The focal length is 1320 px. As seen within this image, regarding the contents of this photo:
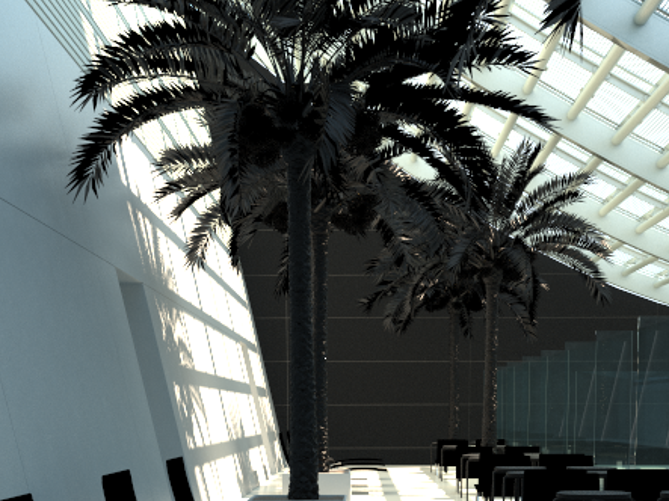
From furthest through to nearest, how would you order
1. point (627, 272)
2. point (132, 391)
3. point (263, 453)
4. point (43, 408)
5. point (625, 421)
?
point (627, 272) > point (263, 453) > point (625, 421) > point (132, 391) > point (43, 408)

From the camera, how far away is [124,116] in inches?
534

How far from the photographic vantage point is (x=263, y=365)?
37902 millimetres

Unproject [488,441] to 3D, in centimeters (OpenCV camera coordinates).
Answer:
(312, 378, 2650)

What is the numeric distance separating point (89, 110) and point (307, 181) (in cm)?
415

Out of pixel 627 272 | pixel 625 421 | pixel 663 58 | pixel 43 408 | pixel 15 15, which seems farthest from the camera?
pixel 627 272

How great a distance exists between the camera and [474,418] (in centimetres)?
3793

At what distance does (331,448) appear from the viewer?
124 ft

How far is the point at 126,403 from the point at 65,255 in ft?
6.35

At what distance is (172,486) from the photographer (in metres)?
10.2

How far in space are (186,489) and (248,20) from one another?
5.64 meters

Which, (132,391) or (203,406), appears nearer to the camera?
(132,391)

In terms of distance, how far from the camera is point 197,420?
19675mm

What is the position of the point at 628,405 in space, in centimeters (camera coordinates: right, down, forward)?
(415, 213, 1855)

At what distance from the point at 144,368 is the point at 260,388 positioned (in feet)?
56.3

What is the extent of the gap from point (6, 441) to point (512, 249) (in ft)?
58.7

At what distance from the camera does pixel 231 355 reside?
28347 millimetres

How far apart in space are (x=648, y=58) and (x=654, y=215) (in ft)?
34.3

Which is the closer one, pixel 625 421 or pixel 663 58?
pixel 625 421

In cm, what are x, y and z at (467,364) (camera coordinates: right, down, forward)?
(381, 321, 3814)

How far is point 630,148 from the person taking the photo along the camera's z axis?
25923mm

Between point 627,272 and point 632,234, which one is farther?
point 627,272

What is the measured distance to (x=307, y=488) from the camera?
13410 millimetres
